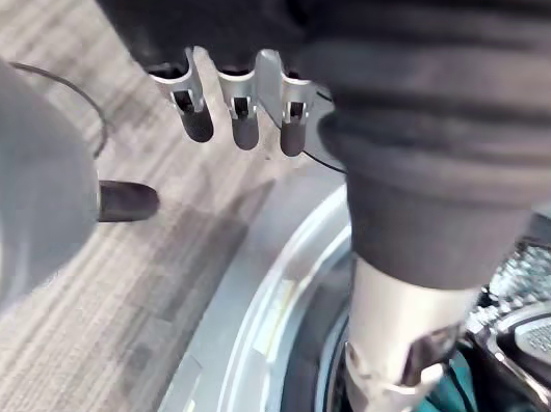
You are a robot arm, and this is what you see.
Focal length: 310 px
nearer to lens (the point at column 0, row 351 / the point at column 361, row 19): The point at column 361, row 19
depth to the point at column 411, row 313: 0.063 meters
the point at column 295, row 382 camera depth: 0.310 meters
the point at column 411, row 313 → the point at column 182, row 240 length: 0.551 meters
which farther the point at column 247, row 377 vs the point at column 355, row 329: The point at column 247, row 377
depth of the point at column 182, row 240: 0.577 meters
